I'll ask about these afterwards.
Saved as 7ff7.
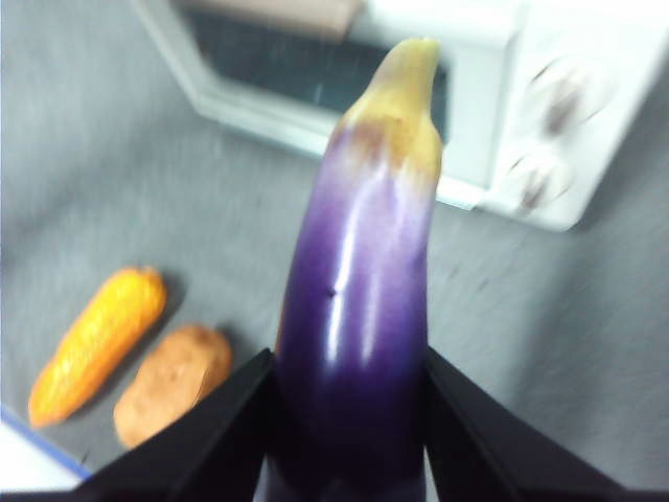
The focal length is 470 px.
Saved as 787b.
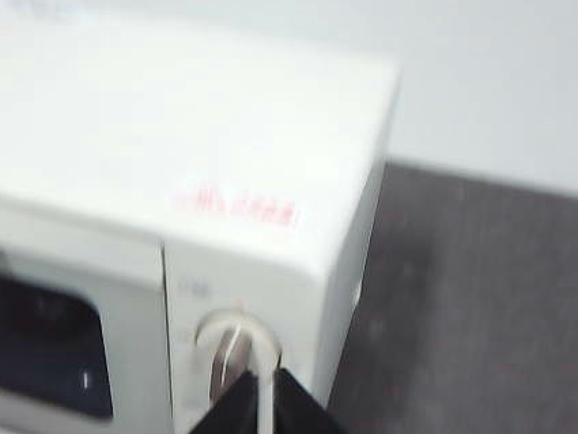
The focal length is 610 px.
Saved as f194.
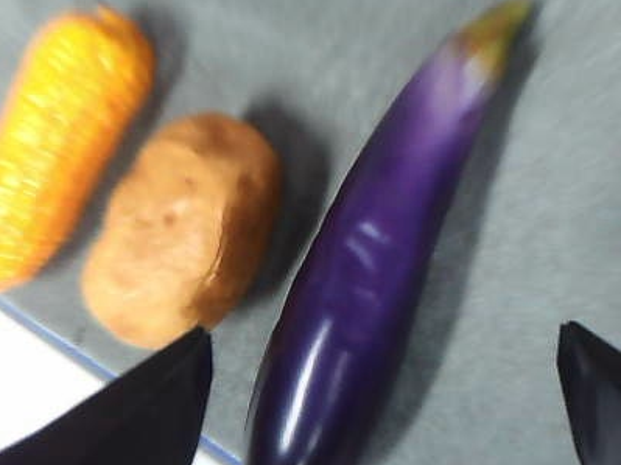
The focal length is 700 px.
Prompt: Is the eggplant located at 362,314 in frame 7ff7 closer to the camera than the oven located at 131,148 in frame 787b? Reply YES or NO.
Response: YES

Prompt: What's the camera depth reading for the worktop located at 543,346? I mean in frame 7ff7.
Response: Around 34.4 cm

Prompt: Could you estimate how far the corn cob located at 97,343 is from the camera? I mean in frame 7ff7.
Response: Around 36.5 cm

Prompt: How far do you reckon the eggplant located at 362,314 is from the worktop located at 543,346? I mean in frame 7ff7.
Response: Around 29.5 cm

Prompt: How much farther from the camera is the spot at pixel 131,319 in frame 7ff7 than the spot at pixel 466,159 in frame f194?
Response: 13.8 cm

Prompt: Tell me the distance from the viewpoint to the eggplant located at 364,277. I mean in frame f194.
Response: Around 23.0 cm

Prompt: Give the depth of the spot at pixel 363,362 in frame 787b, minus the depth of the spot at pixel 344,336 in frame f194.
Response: 22.9 cm

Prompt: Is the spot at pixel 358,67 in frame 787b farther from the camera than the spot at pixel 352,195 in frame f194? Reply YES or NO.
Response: YES

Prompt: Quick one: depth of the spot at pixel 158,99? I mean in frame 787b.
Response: Around 31.8 cm

